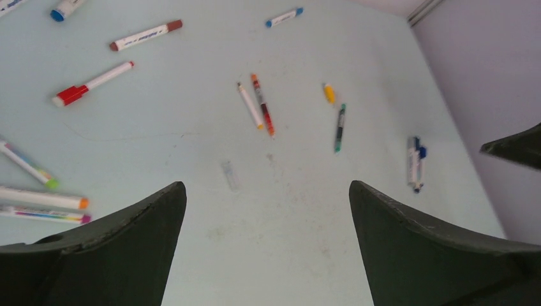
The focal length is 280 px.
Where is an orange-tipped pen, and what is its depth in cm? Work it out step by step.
Pixel: (249, 105)
Edges: (239, 82), (262, 129)
Size in pixels = sqrt((262 - 239)^2 + (129 - 82)^2) = 52 px
Actual size ≈ 9.0 cm
Distance = focal length * actual size / size in pixels = 280 * 9.0 / 52 = 48.5 cm
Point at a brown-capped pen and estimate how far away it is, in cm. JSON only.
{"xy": [145, 35], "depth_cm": 40.8}
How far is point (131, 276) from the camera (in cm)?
9.0
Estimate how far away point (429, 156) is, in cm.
64.2
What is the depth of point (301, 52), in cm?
56.6
